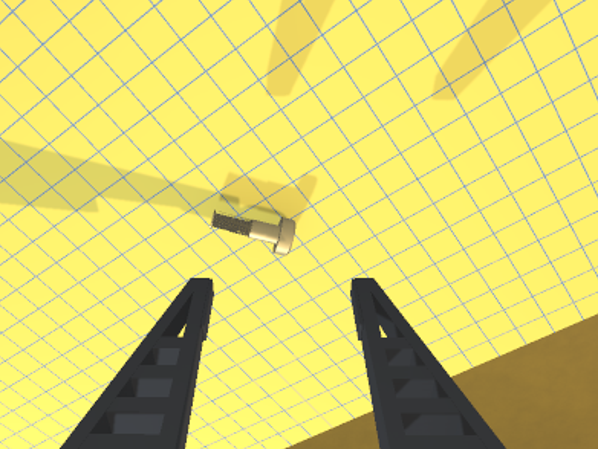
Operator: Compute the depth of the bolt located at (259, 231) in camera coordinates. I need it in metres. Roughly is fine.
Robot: roughly 0.15 metres
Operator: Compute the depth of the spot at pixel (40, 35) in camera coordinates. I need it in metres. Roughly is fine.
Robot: roughly 0.13 metres
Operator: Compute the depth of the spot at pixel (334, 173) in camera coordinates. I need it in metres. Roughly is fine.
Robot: roughly 0.15 metres
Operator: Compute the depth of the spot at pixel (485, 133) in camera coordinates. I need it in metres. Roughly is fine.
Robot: roughly 0.14 metres
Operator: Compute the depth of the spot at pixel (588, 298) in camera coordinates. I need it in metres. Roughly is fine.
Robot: roughly 0.18 metres
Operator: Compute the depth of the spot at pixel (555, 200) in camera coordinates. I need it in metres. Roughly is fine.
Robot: roughly 0.16 metres
